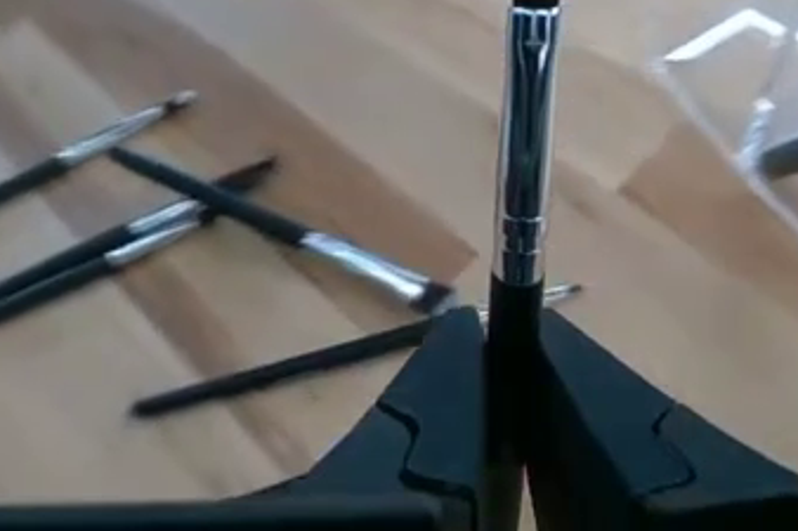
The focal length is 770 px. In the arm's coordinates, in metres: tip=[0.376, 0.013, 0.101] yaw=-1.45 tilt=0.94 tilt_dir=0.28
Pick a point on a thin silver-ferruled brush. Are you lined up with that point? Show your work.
Thin silver-ferruled brush: at (522, 112)
Going straight down, the gripper lands at: (512, 336)
Offset right in the picture ≈ 0.006 m
Offset up in the picture ≈ 0.010 m
Picture right, in the arm's axes = (cos(yaw), sin(yaw)) = (cos(-1.45), sin(-1.45)) = (0.121, -0.993)
Picture up, in the arm's axes = (-sin(yaw), cos(yaw)) = (0.993, 0.121)
Move = offset right * picture right + offset up * picture up = 0.006 * (0.121, -0.993) + 0.010 * (0.993, 0.121) = (0.011, -0.005) m
Goal = tip + move = (0.376, 0.013) + (0.011, -0.005) = (0.387, 0.008) m
Distance to move = sqrt(0.011^2 + (-0.005)^2) = 0.012 m
Lined up (within 0.02 m)? 0.012 < 0.02, so yes
